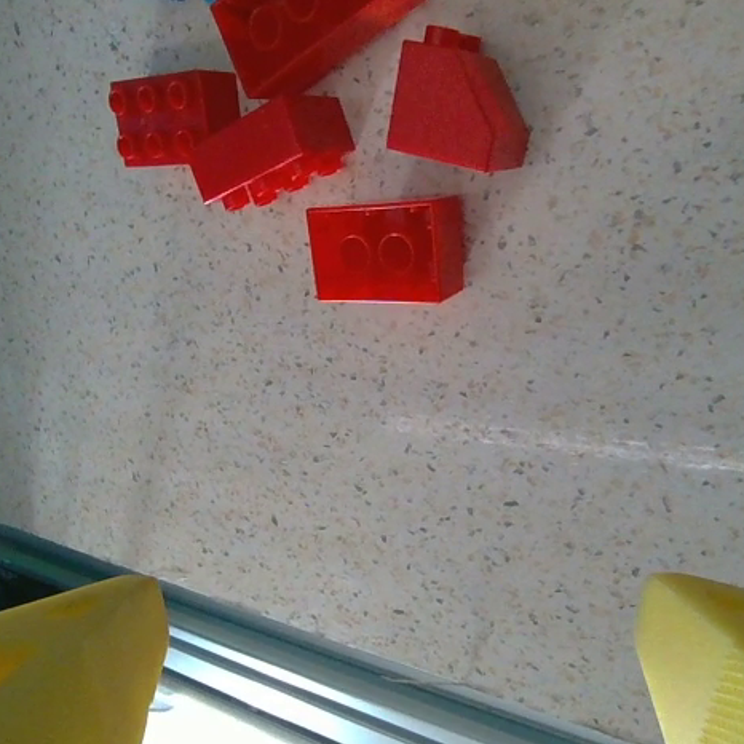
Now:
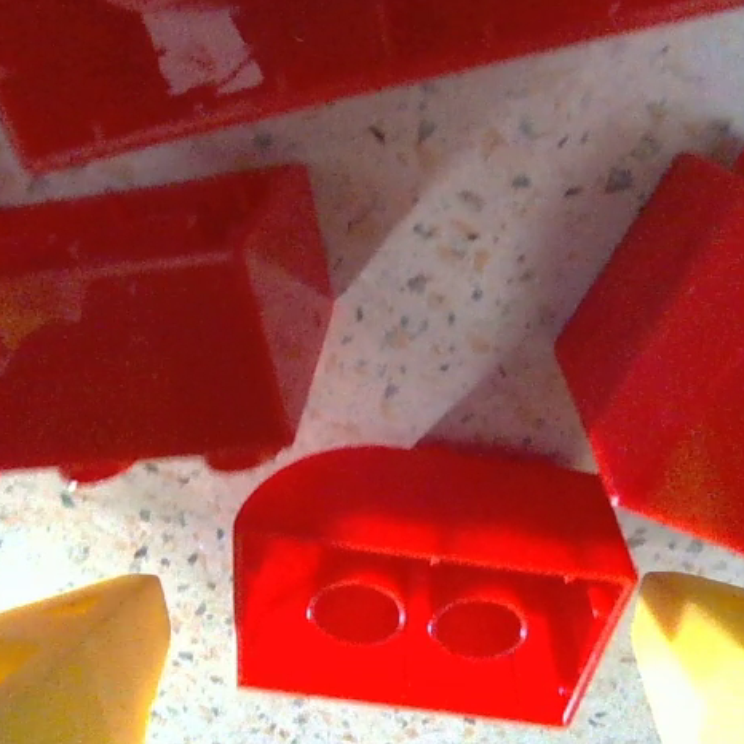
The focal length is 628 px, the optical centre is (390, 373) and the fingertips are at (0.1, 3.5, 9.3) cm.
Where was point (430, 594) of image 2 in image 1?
[375, 236]
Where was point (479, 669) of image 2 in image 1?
[402, 277]
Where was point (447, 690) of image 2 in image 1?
[392, 290]
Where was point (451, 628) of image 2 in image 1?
[387, 255]
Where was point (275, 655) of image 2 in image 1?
[331, 283]
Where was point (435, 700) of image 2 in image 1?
[388, 296]
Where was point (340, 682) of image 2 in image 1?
[354, 293]
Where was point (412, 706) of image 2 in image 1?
[380, 300]
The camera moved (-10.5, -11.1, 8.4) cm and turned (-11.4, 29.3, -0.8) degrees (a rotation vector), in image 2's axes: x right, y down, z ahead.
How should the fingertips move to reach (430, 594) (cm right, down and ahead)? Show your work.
Same point in image 1: (375, 236)
Lens distortion: small
Corrected for the turn = (375, 236) rotated by (11.4, -29.3, 0.8) degrees = (4, 55)
Shift in y = 55 - 594 = -539 px
Pixels from centre = 55 - 373 = -318 px
Depth = (focal length * move down - pixels from centre * move ahead) / shift = (628 * (-11.1) - (-318) * 8.4) / (-539) = (-6970.8 - (-2671.2)) / (-539) = -4299.6 / (-539) = 8.0 cm
Right of the camera = (x - centre x) * depth / focal length = (430 - 390) * 8.0 / 628 = 0.5 cm
Down from the camera = (y - centre y) * depth / focal length = (594 - 373) * 8.0 / 628 = 2.8 cm
From the fingertips = (right, down, depth) - fingertips = (0.5, 2.8, 8.0) - (0.1, 3.5, 9.3) = (0.4, -0.7, -1.3) cm
If I closed now, would that point be between the fingertips? maybe
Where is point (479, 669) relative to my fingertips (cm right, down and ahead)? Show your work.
Same point in image 1: (402, 277)
Lens distortion: small
Corrected for the turn = (402, 277) rotated by (11.4, -29.3, 0.8) degrees = (45, 115)
Shift in y = 115 - 669 = -554 px
Pixels from centre = 115 - 373 = -258 px
Depth = (focal length * move down - pixels from centre * move ahead) / shift = (628 * (-11.1) - (-258) * 8.4) / (-554) = (-6970.8 - (-2167.2)) / (-554) = -4803.6 / (-554) = 8.7 cm
Right of the camera = (x - centre x) * depth / focal length = (479 - 390) * 8.7 / 628 = 1.2 cm
Down from the camera = (y - centre y) * depth / focal length = (669 - 373) * 8.7 / 628 = 4.1 cm
From the fingertips = (right, down, depth) - fingertips = (1.2, 4.1, 8.7) - (0.1, 3.5, 9.3) = (1.1, 0.6, -0.6) cm
If I closed now, would that point be between the fingertips? yes
